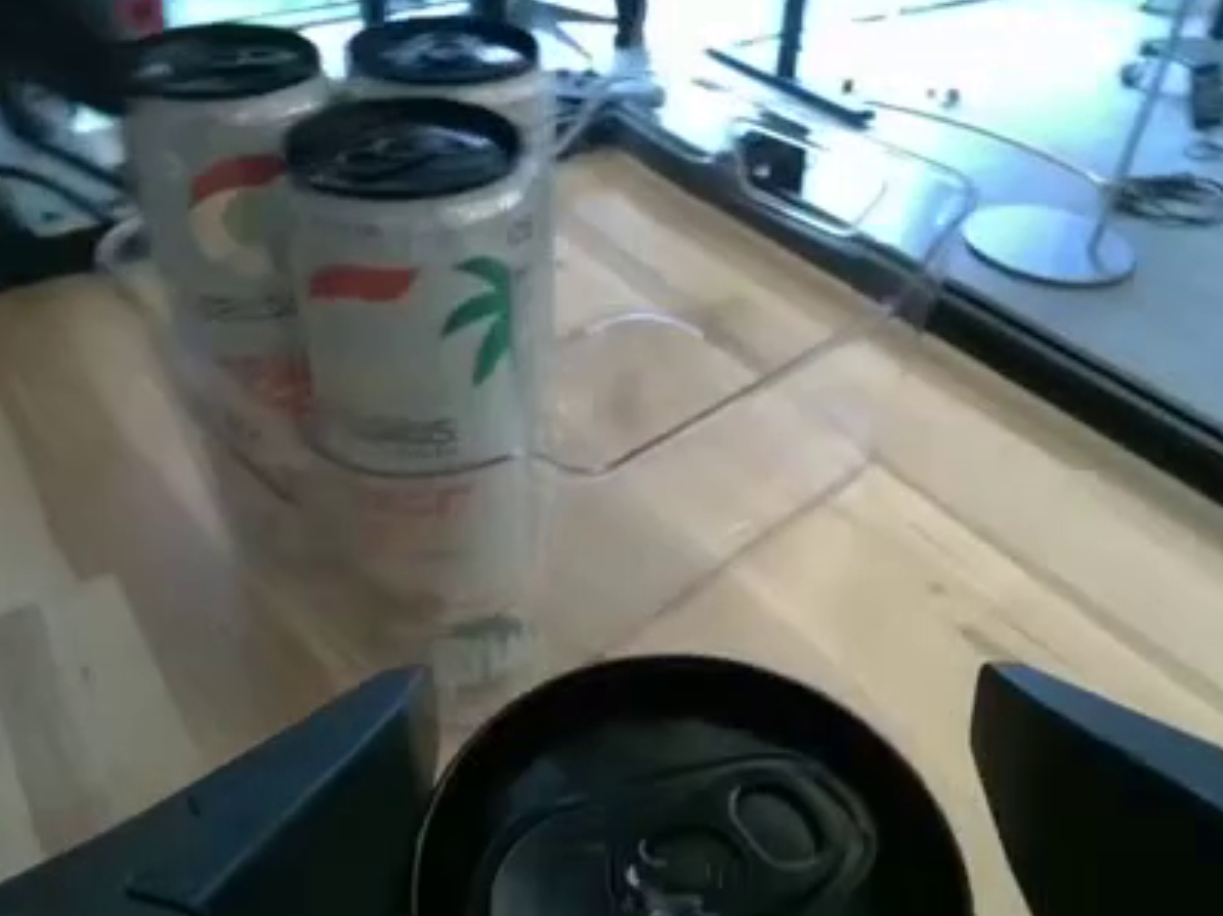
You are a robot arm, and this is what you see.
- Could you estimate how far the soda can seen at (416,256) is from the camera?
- 8.1 in
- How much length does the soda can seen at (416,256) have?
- 3.4 in
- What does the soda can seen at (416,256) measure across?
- 2.2 in
